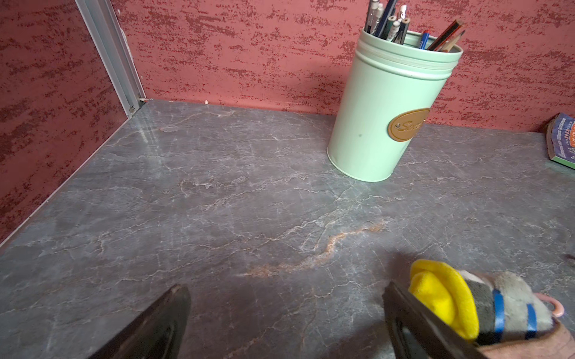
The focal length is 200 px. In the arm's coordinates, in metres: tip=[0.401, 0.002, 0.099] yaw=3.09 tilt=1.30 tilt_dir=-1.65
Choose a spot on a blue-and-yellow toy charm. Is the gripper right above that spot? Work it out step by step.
Blue-and-yellow toy charm: at (466, 307)
Spot straight below the gripper: (273, 339)
Offset right in the picture: about 0.132 m
Offset up in the picture: about 0.011 m
Picture right, in the arm's axes = (cos(yaw), sin(yaw)) = (cos(3.09), sin(3.09)) = (-0.999, 0.052)
Picture up, in the arm's axes = (-sin(yaw), cos(yaw)) = (-0.052, -0.999)
Move = offset right * picture right + offset up * picture up = 0.132 * (-0.999, 0.052) + 0.011 * (-0.052, -0.999) = (-0.132, -0.004) m
Goal = tip + move = (0.401, 0.002) + (-0.132, -0.004) = (0.269, -0.002) m
Distance to move = sqrt((-0.132)^2 + (-0.004)^2) = 0.132 m
Lined up (within 0.02 m)? 0.132 >= 0.02, so no
